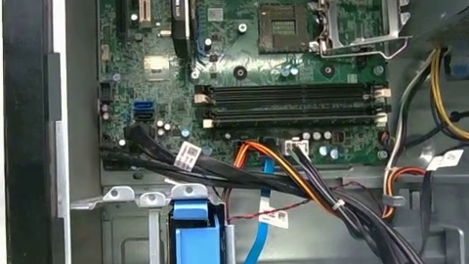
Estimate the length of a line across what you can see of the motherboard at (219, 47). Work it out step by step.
Real span ≈ 23.4 cm
Endpoints: (100, 47), (377, 47)
Span in pixels = 377 − 100 = 277 px
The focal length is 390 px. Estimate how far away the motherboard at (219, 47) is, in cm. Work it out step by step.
Distance from the camera = focal length × real span ÷ span in pixels = 390 × 23.4 ÷ 277 = 32.9 cm
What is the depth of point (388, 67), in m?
0.343
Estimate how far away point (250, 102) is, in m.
0.322
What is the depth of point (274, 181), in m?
0.277
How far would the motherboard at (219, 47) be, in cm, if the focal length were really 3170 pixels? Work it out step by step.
Distance from the camera = focal length × real span ÷ span in pixels = 3170 × 23.4 ÷ 277 = 267.8 cm
